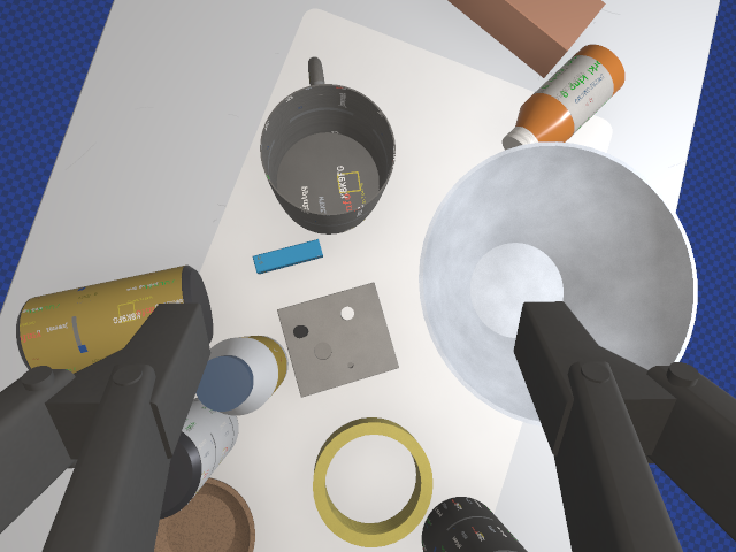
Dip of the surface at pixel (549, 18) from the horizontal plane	0 degrees
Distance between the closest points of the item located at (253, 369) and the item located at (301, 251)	5 cm
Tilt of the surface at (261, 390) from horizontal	69 degrees
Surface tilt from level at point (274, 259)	0 degrees
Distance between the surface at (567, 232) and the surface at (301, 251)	22 cm
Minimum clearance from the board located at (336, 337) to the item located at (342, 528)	3 cm
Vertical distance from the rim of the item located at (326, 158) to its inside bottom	8 cm
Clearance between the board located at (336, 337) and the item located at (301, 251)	3 cm
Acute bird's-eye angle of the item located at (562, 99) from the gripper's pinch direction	44 degrees
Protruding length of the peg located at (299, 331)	4 cm
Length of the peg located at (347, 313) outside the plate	2 cm
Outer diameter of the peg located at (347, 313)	1 cm
